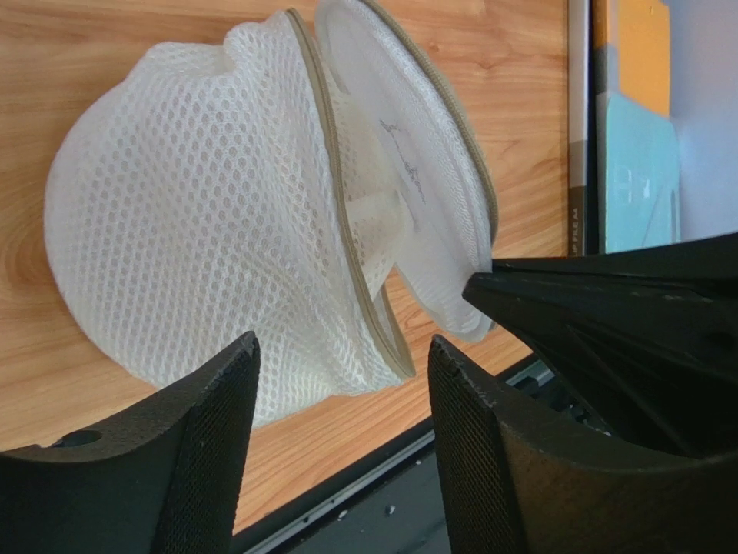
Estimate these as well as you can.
Distance, please: fingertips to the tan zipper near (397,358).
Around 4.9 cm, I'd say.

How big is the gap between the gripper tips and the bag near (267,171)?
approx 6.9 cm

